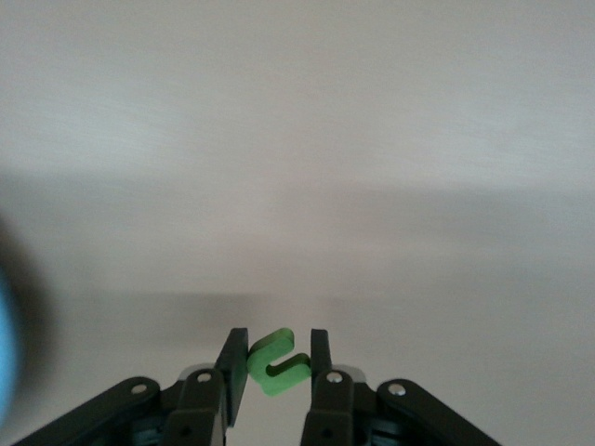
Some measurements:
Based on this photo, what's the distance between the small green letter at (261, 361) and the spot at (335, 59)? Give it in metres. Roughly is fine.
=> 0.16 metres
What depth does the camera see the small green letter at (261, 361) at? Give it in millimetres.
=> 153 millimetres
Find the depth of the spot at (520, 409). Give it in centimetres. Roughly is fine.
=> 24 centimetres
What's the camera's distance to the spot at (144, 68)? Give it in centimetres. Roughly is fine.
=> 20 centimetres
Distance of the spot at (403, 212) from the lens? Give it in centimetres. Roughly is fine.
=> 22 centimetres
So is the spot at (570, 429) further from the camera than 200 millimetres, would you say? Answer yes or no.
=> yes
